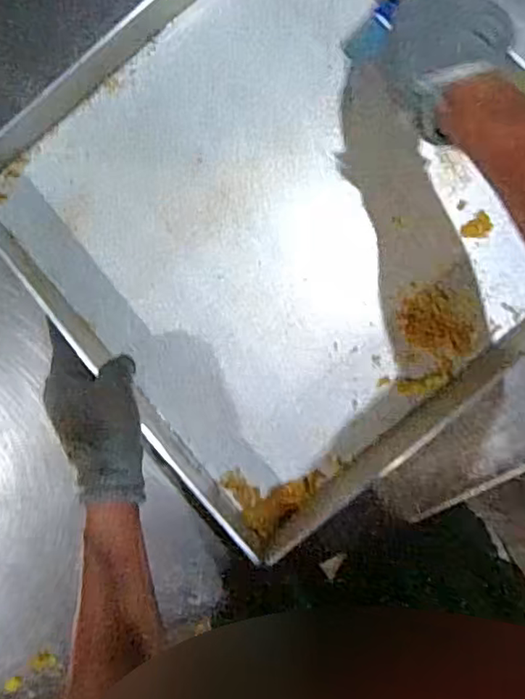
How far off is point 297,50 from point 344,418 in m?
0.37

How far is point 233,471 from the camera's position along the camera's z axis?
22.98 inches

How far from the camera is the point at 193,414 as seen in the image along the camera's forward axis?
58.2 cm

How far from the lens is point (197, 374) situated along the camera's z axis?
57.9 cm

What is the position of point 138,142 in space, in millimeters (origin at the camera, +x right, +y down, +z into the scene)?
(-127, -214, 563)

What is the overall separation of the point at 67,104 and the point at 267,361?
1.095 ft

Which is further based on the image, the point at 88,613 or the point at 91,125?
the point at 91,125

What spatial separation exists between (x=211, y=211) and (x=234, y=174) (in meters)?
0.04

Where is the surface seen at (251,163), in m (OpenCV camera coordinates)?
(-0.011, -0.188, 0.572)

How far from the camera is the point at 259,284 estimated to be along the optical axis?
0.58 m

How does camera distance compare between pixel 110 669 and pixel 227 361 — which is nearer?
pixel 110 669

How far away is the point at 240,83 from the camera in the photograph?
0.57 metres

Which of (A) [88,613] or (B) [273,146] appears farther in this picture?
(B) [273,146]

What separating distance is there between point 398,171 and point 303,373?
0.705 feet

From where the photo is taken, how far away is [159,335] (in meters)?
0.57

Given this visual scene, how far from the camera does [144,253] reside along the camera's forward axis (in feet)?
1.86

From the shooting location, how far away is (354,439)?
23.09 inches

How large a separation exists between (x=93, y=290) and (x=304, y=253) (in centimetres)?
21.2

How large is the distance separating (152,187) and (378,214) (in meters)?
0.22

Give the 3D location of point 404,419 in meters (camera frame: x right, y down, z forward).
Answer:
(0.126, 0.061, 0.586)

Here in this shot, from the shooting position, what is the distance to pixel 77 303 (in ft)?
1.84
